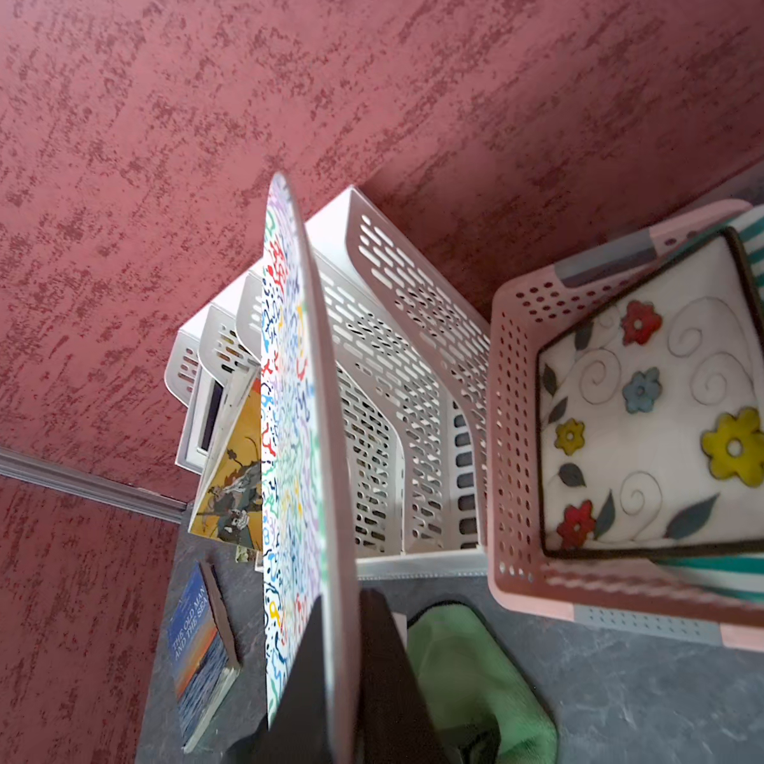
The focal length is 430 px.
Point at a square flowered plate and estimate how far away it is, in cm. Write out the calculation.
Pixel: (673, 459)
Edges: (623, 293), (688, 556)
Size in the image = √((688 - 623)² + (556 - 293)²) = 271 px
Real size ≈ 21.1 cm
Depth = focal length · real size / size in the image = 430 · 21.1 / 271 = 33.5 cm
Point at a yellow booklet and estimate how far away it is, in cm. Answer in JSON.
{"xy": [227, 510], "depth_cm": 44.8}
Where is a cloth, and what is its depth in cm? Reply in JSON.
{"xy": [477, 693], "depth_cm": 37.3}
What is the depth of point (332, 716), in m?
0.062
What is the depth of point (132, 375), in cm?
65.6
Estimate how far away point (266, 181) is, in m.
0.431
